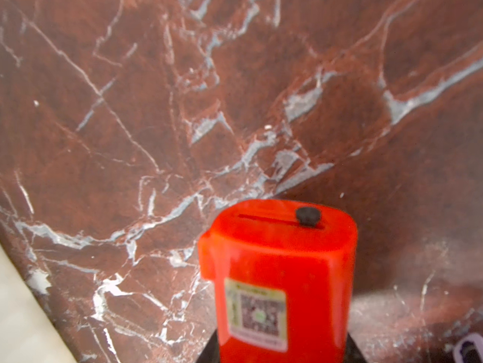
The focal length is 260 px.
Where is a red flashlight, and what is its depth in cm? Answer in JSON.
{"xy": [277, 276], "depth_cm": 5.4}
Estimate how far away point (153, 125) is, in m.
0.094
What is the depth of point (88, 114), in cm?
9.8
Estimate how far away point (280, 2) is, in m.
0.072
